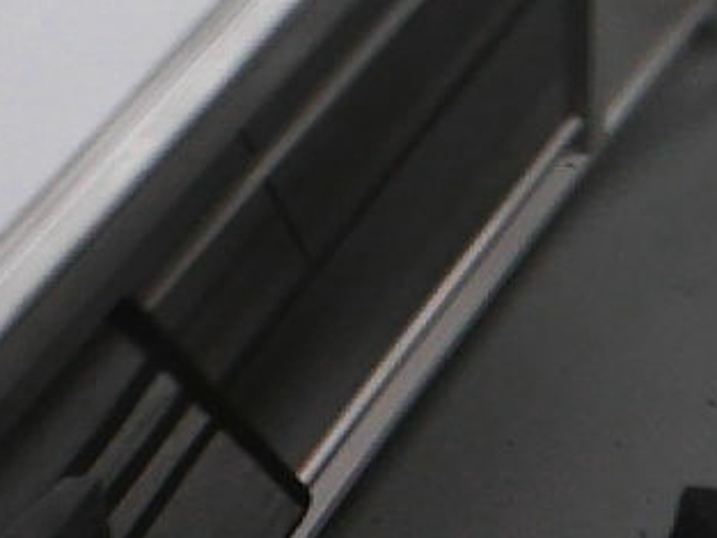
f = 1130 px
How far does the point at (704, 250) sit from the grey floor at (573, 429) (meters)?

roughly 0.233 metres

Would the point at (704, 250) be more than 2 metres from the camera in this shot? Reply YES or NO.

NO

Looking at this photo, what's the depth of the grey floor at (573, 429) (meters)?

roughly 1.084 metres

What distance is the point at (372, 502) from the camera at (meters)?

roughly 1.091 metres

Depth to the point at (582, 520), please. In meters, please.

roughly 1.046 metres

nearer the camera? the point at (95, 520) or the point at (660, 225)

the point at (95, 520)

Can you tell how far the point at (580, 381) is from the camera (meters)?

roughly 1.104 metres

